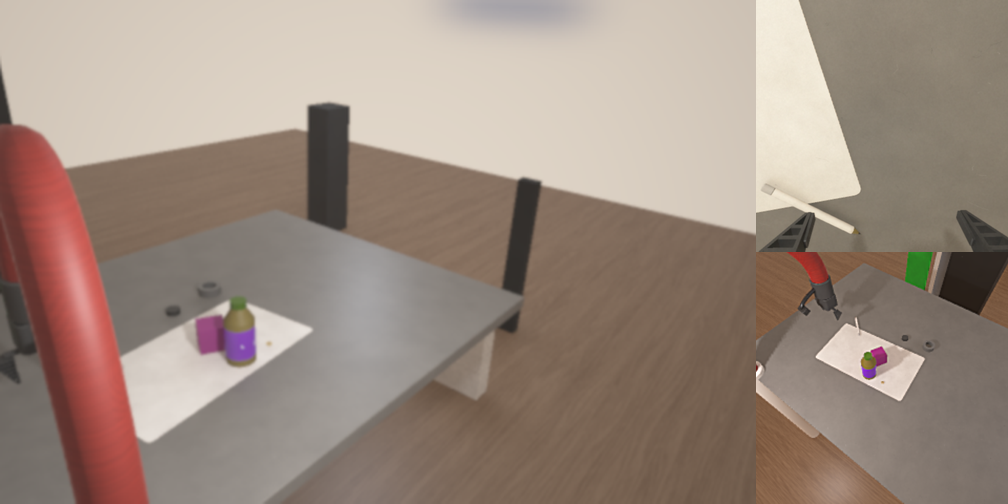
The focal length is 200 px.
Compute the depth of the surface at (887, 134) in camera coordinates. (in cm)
18.5 centimeters.
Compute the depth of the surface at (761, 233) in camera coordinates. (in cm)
23.3 centimeters.
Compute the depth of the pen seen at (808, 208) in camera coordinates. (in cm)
20.9 centimeters.
